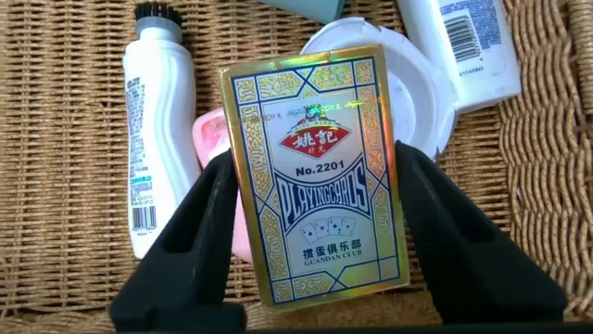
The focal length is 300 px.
Which sits further from the lens, the white brush-topped bottle near 153,139 or the surface at 92,150?
the surface at 92,150

Which sits further from the lens, the surface at 108,103 or the surface at 548,45?
the surface at 108,103

Which sits further from the lens, the surface at 145,80 or the surface at 242,56?
the surface at 242,56

